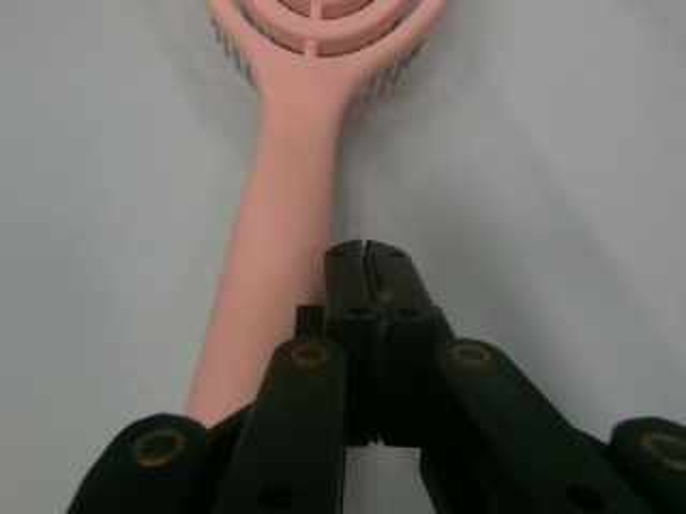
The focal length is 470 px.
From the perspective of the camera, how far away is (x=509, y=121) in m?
0.149

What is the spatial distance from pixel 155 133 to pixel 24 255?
0.051 metres

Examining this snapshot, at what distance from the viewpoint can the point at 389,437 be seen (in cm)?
7.4

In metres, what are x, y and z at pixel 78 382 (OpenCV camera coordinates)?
(-0.071, 0.034, 0.120)

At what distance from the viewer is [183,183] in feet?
0.444

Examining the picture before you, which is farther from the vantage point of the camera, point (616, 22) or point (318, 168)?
point (616, 22)

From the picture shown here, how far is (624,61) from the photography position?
15.8 centimetres

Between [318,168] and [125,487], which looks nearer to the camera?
[125,487]

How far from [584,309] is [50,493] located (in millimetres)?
152

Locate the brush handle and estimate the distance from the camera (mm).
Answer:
[284, 225], 96 mm

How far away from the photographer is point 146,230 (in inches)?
5.16

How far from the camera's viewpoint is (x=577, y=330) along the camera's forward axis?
0.445 ft

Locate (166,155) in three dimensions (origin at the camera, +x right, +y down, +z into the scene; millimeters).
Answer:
(-53, -31, 137)

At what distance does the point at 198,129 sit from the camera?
0.139m

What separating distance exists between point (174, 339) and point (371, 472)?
63 millimetres

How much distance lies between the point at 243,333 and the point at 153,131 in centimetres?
8.4

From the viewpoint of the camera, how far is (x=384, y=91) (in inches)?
5.82

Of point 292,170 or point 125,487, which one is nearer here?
point 125,487
